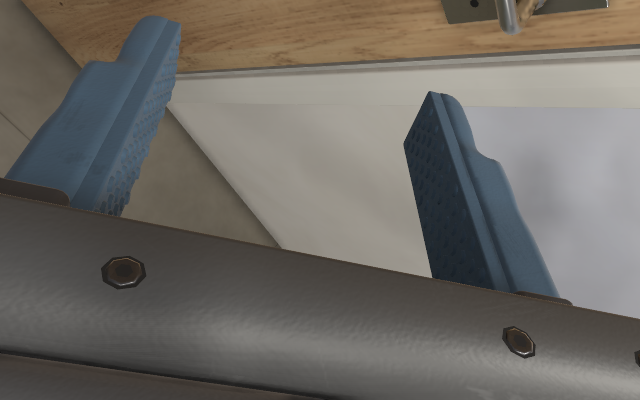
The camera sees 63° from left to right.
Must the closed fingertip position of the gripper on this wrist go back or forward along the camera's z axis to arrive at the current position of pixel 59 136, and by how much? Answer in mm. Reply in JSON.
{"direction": "back", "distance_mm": 59}

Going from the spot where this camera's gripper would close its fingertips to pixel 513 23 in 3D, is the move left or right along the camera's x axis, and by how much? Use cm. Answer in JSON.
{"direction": "right", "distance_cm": 16.4}

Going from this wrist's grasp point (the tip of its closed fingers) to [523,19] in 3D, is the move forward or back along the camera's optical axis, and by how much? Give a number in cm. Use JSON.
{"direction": "forward", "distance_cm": 28.8}

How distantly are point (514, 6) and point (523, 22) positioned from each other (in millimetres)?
25

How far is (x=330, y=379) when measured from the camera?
0.06m

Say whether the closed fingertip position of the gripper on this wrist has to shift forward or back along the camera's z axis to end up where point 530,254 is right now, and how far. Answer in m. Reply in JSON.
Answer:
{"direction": "back", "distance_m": 0.045}

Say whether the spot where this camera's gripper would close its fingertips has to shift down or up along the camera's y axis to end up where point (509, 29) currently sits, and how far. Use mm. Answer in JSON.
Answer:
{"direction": "up", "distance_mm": 109}

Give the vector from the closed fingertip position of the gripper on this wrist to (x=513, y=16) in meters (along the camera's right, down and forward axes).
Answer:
(0.163, -0.117, 0.273)

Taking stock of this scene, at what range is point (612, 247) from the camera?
2.755ft

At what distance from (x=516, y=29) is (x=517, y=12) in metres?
0.01

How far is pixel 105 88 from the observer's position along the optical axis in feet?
0.34

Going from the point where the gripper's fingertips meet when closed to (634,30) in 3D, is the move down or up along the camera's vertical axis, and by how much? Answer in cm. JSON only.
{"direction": "up", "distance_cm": 11.2}

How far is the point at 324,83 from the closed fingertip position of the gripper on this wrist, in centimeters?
57.0

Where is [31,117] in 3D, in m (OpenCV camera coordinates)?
(-0.615, -0.176, 1.108)

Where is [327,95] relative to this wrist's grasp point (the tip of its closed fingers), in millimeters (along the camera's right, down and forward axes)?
(16, -113, 570)

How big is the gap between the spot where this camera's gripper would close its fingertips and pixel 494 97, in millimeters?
461

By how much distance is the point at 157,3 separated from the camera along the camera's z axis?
80.0 centimetres

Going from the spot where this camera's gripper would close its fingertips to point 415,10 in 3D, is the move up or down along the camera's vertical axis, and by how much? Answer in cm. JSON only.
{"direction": "up", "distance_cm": 16.8}

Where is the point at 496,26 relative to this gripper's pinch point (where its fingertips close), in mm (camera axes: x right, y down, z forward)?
(179, -138, 361)

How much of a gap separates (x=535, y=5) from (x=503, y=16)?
0.05m
